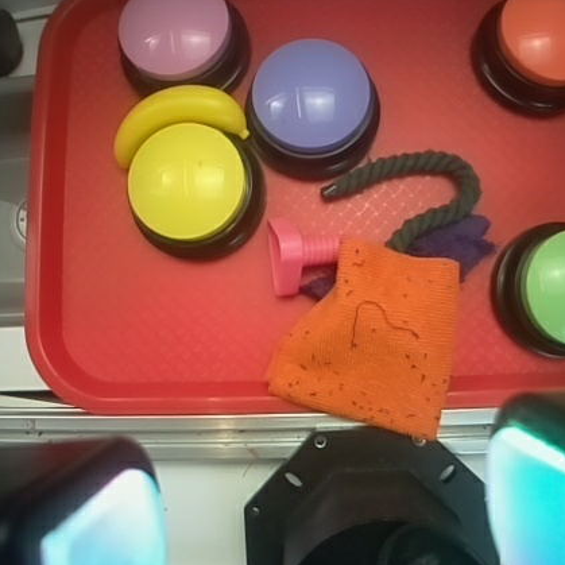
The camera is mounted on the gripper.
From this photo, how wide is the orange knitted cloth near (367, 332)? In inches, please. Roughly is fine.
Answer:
~3 in
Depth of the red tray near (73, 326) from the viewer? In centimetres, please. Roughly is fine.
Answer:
~27 cm
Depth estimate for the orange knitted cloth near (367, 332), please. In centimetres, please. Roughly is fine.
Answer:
~24 cm
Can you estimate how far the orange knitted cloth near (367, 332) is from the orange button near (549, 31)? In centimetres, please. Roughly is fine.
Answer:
~21 cm
